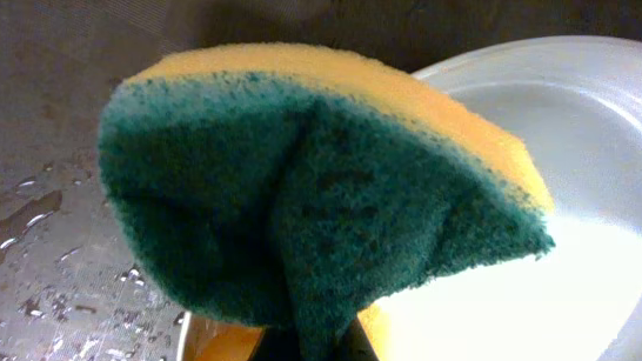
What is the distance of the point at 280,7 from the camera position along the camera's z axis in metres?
0.092

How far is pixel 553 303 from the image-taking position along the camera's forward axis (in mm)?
141

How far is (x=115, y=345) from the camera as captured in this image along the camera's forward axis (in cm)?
11.8

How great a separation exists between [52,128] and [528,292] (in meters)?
0.156

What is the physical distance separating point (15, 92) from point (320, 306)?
0.285 feet

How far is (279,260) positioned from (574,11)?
105 millimetres

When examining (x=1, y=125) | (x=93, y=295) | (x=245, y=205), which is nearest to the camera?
(x=245, y=205)

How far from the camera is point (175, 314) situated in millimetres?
118

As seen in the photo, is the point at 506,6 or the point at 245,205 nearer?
the point at 245,205

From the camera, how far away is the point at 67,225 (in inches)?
4.04

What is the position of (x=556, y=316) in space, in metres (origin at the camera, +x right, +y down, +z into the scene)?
(0.089, 0.051, 0.144)

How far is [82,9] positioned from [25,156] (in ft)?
0.131

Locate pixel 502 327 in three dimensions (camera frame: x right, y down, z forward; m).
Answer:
(0.067, 0.054, 0.141)

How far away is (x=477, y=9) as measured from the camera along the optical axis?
100mm

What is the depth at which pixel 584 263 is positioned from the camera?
13.6cm

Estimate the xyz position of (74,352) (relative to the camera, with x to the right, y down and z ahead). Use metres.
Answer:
(-0.076, 0.053, 0.116)

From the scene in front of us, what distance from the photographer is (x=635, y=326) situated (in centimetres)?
15.2

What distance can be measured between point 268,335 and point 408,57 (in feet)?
0.251

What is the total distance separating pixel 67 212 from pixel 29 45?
0.043 meters

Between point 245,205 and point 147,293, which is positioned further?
point 147,293

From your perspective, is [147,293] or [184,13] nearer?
[184,13]

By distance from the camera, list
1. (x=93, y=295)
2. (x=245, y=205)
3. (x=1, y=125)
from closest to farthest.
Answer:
(x=245, y=205)
(x=1, y=125)
(x=93, y=295)

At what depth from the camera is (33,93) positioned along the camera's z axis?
0.090 m
